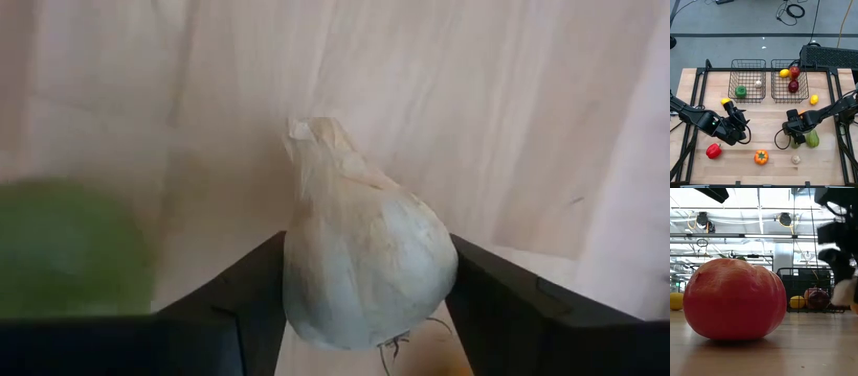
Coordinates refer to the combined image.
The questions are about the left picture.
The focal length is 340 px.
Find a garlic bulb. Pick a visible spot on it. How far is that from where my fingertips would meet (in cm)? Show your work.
Where the fingertips would meet: pixel (369, 248), depth ≈ 10.9 cm
Garlic bulb: pixel (367, 274), depth ≈ 7.8 cm
Forward = object depth − fingertip depth = 7.8 − 10.9 = -3.1 cm
Right of the fingertips ≈ -0.4 cm
Down from the fingertips ≈ 0.1 cm
Total distance = √(forward² + right² + down²) = √((-3.1)² + (-0.4)² + 0.1²) = 3.1 cm
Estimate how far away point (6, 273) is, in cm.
8.6
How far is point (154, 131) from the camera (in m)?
0.123
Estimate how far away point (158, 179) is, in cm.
12.5
